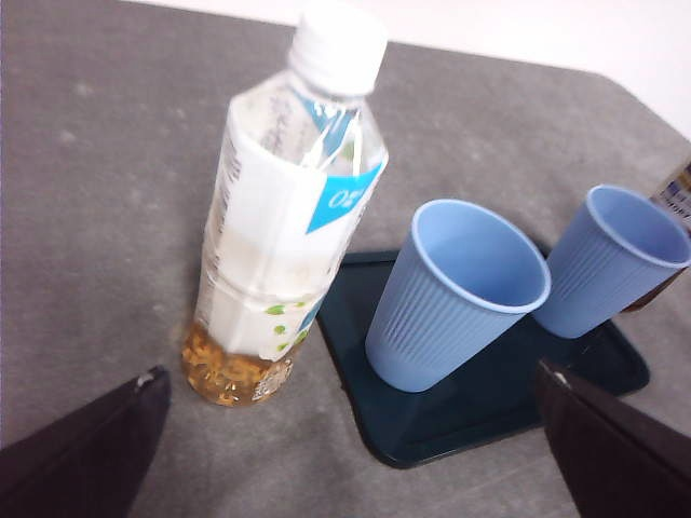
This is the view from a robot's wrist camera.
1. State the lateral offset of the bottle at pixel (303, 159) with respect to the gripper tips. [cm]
1.8 cm to the left.
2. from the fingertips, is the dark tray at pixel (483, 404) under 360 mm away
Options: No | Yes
Yes
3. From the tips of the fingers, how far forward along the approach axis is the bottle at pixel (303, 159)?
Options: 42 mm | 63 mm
63 mm
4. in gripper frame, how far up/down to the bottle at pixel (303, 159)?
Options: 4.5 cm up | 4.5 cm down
4.5 cm up
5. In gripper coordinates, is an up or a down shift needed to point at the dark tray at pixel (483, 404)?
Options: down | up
down
